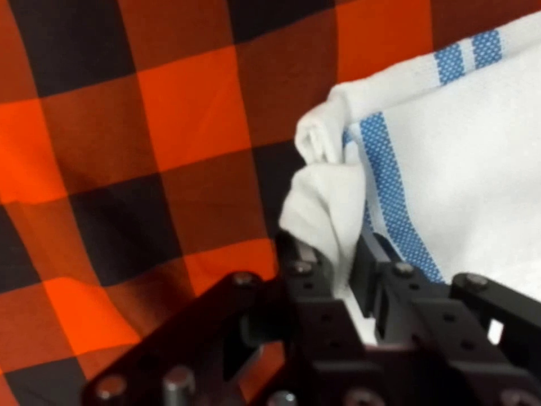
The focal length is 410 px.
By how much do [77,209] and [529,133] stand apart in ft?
0.611

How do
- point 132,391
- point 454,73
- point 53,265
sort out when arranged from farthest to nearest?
point 53,265
point 454,73
point 132,391

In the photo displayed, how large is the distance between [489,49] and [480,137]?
3.2 cm

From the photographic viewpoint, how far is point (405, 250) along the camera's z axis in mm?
176

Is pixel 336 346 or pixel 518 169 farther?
pixel 518 169

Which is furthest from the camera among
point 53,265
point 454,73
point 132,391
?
point 53,265

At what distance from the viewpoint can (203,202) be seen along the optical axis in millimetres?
178

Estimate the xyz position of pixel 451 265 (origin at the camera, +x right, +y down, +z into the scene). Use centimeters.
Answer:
(7.7, 2.7, 18.0)

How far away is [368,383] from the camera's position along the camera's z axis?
2.99 inches

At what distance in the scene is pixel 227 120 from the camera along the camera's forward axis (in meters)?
0.167

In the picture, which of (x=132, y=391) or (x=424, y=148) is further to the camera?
(x=424, y=148)

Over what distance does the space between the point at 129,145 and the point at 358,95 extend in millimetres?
94

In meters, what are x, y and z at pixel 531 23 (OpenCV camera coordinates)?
(0.096, -0.066, 0.157)

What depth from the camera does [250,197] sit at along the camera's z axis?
6.99 inches

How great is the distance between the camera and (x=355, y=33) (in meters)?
0.159

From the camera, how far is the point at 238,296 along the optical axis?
11.2 centimetres

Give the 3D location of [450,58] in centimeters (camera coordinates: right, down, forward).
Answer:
(6.7, -5.4, 15.8)

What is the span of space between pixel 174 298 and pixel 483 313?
12.8 centimetres

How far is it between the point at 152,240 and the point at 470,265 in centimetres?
13.8

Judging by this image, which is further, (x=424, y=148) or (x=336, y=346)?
(x=424, y=148)

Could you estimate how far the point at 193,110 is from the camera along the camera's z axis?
0.542 feet

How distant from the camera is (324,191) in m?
0.148
